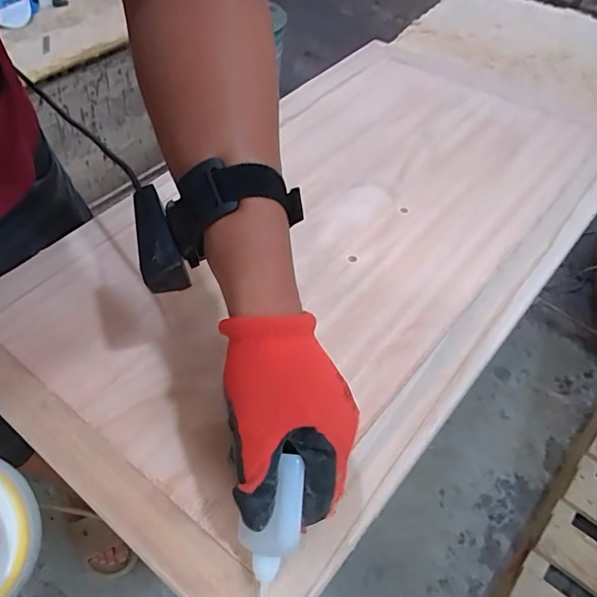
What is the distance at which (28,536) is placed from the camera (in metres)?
0.289

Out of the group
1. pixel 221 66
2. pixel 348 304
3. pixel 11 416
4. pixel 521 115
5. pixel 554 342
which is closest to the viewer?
pixel 221 66

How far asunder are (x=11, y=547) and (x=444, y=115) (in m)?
0.683

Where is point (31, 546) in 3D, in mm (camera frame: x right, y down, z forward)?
(-187, 173, 289)

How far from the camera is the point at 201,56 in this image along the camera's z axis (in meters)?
0.304

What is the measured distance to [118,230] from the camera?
0.497m

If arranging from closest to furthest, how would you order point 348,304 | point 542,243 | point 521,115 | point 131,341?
point 131,341 < point 348,304 < point 542,243 < point 521,115

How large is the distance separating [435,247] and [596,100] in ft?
1.418

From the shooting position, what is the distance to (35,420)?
338mm

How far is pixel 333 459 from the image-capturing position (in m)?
0.276

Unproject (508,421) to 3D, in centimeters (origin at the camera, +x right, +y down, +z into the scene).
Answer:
(53.5, 33.3, 128.0)

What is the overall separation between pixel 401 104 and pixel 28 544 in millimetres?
651

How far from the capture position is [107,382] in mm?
368

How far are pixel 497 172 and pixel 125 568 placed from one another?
958mm

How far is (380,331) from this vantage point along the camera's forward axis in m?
0.434

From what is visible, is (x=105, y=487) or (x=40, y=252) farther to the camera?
(x=40, y=252)

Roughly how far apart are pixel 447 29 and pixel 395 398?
2.343 feet

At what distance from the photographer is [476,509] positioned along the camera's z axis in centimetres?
110.4

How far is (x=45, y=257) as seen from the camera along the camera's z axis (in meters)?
0.463

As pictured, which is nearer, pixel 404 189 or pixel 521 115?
pixel 404 189

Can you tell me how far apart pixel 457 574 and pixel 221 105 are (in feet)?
3.506

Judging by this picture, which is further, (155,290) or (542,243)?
(542,243)

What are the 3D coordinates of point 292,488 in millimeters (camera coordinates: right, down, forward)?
(-5, 118, 279)
